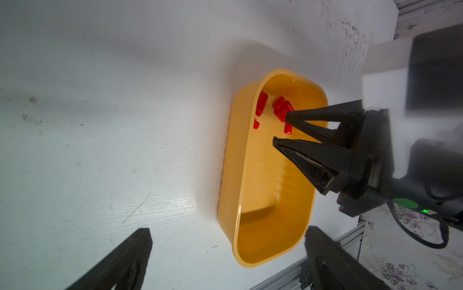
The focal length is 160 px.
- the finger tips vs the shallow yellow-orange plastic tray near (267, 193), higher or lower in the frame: lower
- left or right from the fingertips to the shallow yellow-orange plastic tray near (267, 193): right
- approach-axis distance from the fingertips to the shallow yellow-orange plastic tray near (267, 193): 0.168m
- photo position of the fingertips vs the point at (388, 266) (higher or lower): higher
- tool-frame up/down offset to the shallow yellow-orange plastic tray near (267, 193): down 0.128m
